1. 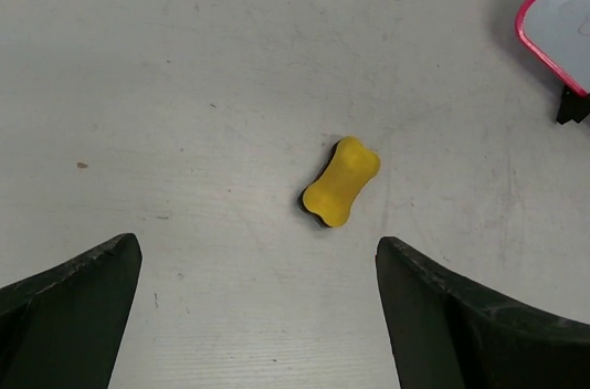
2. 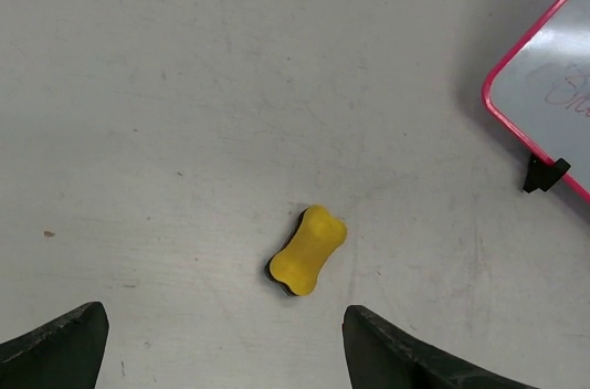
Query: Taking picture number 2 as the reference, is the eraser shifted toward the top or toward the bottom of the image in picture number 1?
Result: toward the top
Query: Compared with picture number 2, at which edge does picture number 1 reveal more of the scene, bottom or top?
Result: bottom
